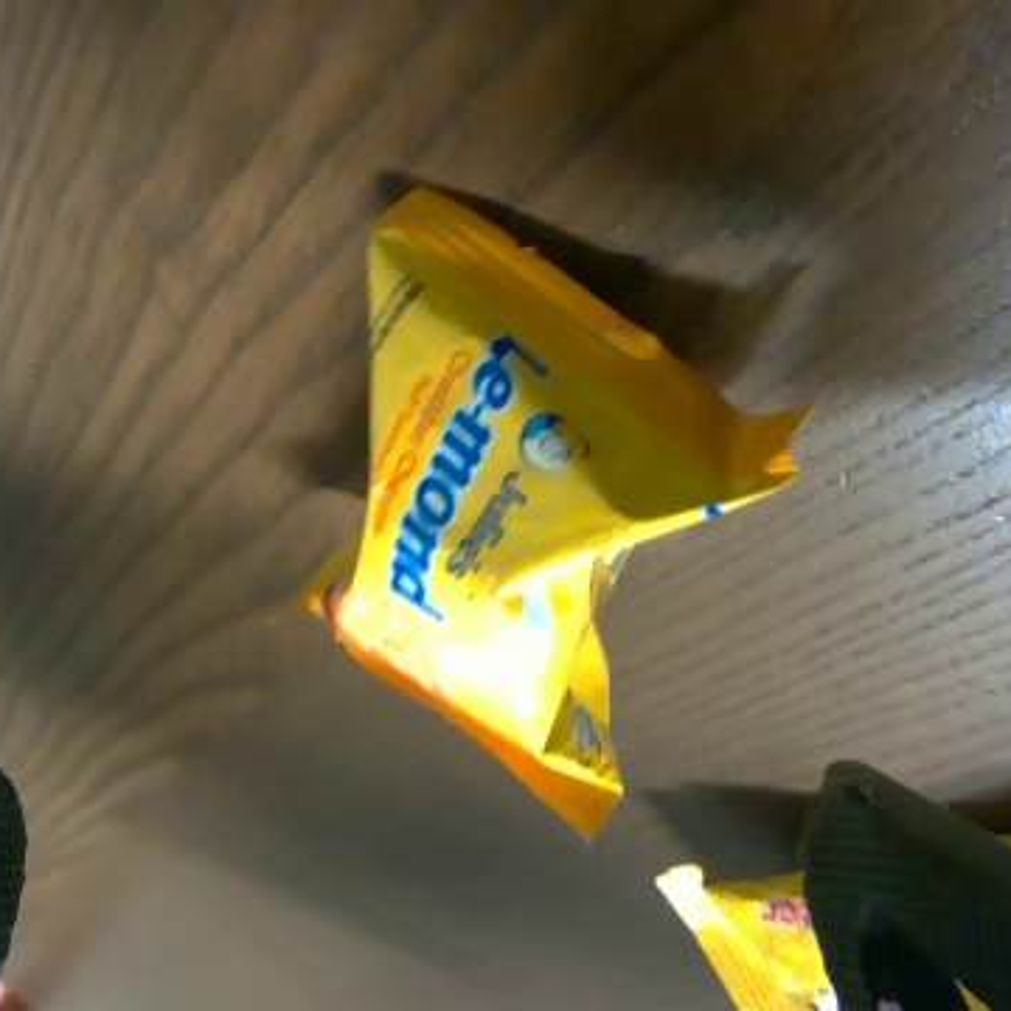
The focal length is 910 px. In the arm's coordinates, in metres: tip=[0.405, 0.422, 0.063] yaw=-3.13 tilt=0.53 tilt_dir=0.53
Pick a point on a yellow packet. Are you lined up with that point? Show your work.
Yellow packet: pixel (563, 447)
Where the gripper would land: (508, 647)
Gap right in the picture: about 0.000 m
Gap up in the picture: about 0.023 m
Picture right, in the arm's axes = (cos(yaw), sin(yaw)) = (cos(-3.13), sin(-3.13)) = (-1.000, -0.012)
Picture up, in the arm's axes = (-sin(yaw), cos(yaw)) = (0.012, -1.000)
Move = gap right * picture right + gap up * picture up = 0.000 * (-1.000, -0.012) + 0.023 * (0.012, -1.000) = (0.000, -0.023) m
Goal = tip + move = (0.405, 0.422) + (0.000, -0.023) = (0.405, 0.399) m
Distance to move = sqrt(0.000^2 + (-0.023)^2) = 0.023 m
Lined up (within 0.02 m)? 0.023 >= 0.02, so no
